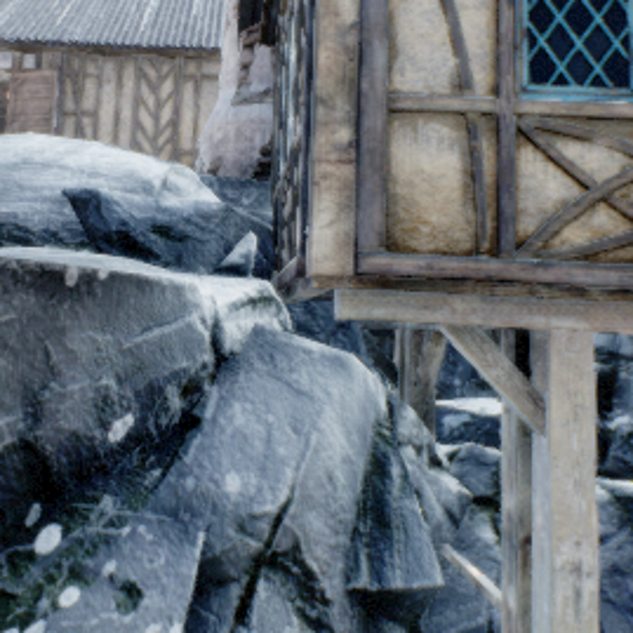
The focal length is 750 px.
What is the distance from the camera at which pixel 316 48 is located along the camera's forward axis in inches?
178

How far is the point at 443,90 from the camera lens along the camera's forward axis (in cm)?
453

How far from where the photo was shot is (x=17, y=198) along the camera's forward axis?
603 centimetres

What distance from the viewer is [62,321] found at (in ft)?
13.6

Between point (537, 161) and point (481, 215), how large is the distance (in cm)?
47

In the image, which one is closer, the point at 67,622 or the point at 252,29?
the point at 67,622

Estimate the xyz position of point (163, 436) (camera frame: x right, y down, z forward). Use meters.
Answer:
(-1.02, 0.77, 4.92)

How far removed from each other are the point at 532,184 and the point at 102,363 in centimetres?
273

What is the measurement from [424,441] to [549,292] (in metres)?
2.93

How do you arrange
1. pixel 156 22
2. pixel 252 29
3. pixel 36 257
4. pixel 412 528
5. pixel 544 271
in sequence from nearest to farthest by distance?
pixel 36 257 → pixel 544 271 → pixel 412 528 → pixel 252 29 → pixel 156 22

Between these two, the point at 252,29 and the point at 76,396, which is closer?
the point at 76,396

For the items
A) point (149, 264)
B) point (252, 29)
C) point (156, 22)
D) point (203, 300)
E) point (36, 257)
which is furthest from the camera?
point (156, 22)

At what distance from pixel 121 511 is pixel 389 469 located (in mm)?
2473

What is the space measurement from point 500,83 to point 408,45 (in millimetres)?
572

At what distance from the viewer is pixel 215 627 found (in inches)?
177

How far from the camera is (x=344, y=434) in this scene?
580cm

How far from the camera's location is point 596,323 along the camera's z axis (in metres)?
4.77

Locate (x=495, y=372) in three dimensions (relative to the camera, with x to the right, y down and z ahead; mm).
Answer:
(1008, 303, 4756)

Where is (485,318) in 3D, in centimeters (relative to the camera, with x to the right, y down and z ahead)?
(95, -1, 469)

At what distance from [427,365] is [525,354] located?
246 cm

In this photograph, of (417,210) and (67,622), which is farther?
(417,210)

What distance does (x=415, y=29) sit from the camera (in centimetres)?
452

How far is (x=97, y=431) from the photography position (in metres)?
4.46
